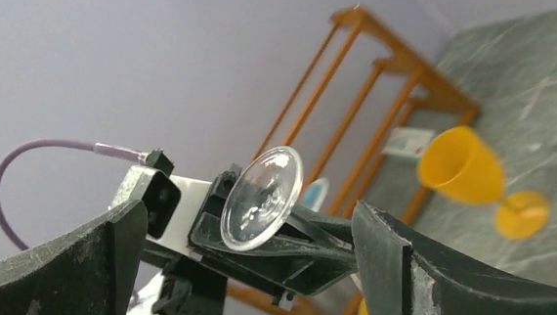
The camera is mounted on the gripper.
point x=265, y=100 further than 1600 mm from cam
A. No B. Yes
A. No

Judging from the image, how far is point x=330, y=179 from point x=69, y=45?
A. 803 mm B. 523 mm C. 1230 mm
B. 523 mm

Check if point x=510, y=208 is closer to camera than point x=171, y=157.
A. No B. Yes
B. Yes

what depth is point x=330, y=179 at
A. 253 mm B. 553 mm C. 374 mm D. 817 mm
D. 817 mm

